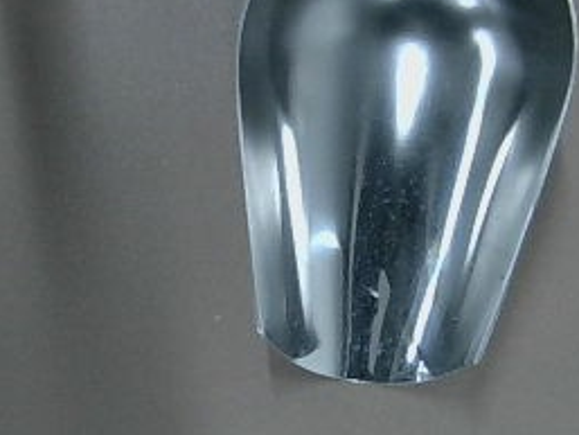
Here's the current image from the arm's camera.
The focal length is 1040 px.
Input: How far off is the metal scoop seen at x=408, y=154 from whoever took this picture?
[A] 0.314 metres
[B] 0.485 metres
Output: A
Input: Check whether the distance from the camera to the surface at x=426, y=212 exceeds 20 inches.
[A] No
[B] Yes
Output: A
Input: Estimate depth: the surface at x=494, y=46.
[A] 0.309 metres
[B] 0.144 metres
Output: A
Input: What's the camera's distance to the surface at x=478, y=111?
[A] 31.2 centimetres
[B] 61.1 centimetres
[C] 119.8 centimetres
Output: A
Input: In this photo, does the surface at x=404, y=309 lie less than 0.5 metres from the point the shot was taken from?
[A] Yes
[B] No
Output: A
